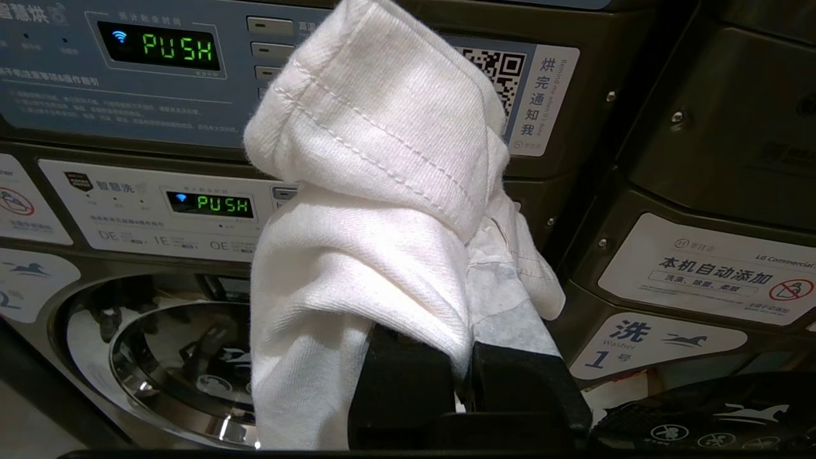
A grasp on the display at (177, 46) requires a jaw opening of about 0.9 inches.
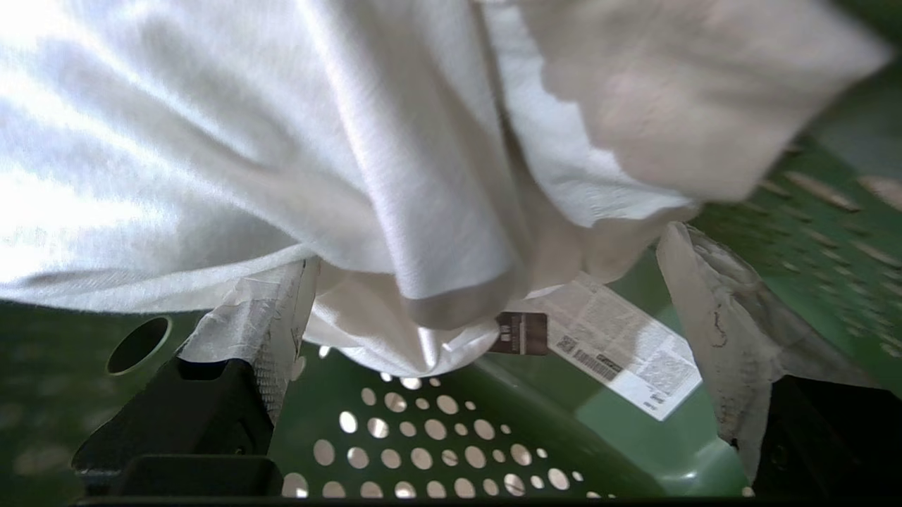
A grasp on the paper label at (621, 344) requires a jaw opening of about 2.7 inches.
